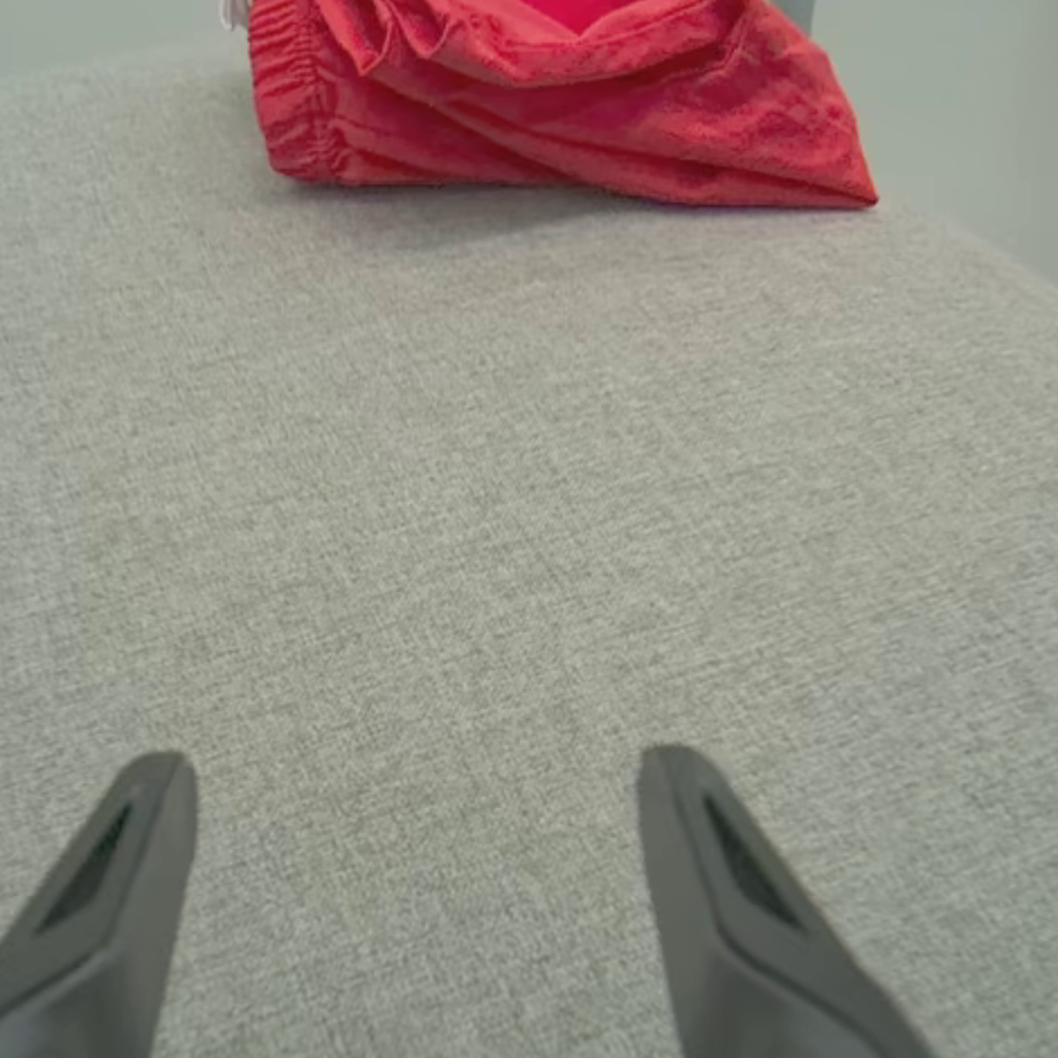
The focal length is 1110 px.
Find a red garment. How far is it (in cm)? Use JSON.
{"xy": [458, 64], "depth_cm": 25.0}
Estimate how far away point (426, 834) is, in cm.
17.5
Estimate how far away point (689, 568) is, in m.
0.208
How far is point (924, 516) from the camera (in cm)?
21.8
